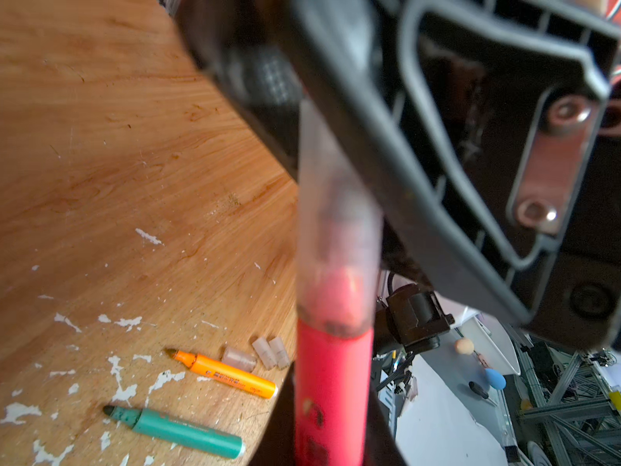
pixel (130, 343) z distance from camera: 25 cm
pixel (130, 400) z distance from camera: 23 cm
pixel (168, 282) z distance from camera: 30 cm
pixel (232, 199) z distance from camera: 42 cm
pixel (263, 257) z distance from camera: 40 cm
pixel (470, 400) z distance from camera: 59 cm
